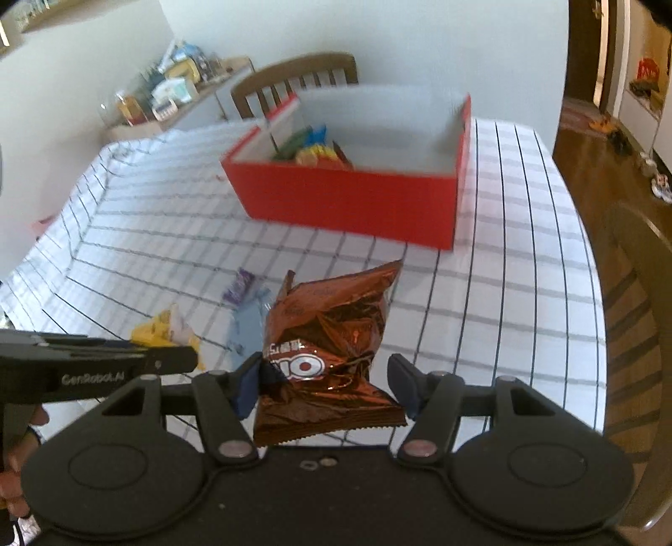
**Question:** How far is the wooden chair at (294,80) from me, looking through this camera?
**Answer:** Estimated at 94.9 centimeters.

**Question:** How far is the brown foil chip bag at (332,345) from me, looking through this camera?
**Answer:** Estimated at 12.4 centimeters.

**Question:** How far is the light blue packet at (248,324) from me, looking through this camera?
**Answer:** Estimated at 30.3 centimeters.

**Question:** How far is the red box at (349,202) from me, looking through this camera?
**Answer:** Estimated at 31.8 centimeters.

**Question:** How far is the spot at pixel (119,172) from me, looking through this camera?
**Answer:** Estimated at 70.3 centimeters.

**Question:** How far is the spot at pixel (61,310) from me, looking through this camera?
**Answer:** Estimated at 43.8 centimeters.

